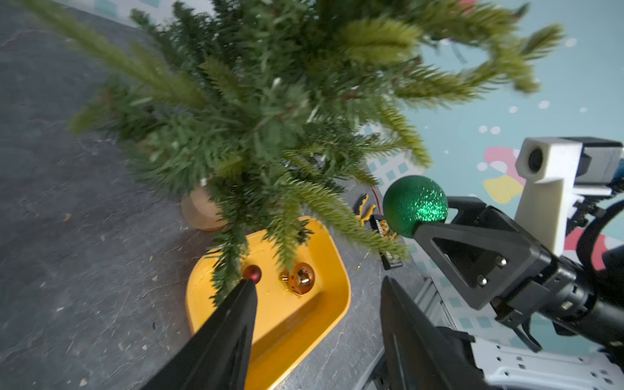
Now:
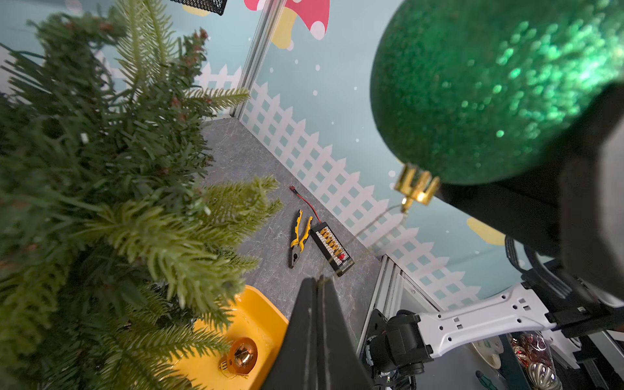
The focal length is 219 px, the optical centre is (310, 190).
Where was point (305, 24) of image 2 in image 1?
hidden
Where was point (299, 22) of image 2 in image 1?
hidden
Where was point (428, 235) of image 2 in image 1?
hidden
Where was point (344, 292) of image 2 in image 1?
hidden
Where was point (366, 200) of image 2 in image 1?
hidden
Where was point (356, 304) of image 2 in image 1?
hidden
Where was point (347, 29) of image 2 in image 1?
hidden
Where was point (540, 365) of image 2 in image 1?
out of view
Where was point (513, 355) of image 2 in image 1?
out of view
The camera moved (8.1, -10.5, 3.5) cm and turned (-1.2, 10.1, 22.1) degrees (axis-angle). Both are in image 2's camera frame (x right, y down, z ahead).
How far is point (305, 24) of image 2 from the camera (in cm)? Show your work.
Same point in image 1: hidden, so can't triangulate
Estimated depth ~ 61.1 cm
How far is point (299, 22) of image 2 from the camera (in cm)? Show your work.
Same point in image 1: hidden, so can't triangulate
Estimated depth ~ 61.6 cm
